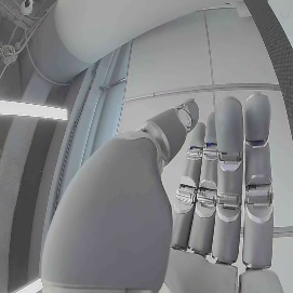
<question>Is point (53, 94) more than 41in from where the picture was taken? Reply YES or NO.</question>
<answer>YES.</answer>
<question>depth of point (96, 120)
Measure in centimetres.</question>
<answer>184.3cm.</answer>
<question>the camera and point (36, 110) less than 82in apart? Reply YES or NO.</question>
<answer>YES.</answer>
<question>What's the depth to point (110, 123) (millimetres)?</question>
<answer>1676mm.</answer>
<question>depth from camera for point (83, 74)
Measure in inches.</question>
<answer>71.9in.</answer>
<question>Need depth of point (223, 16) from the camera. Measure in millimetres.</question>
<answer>1211mm.</answer>
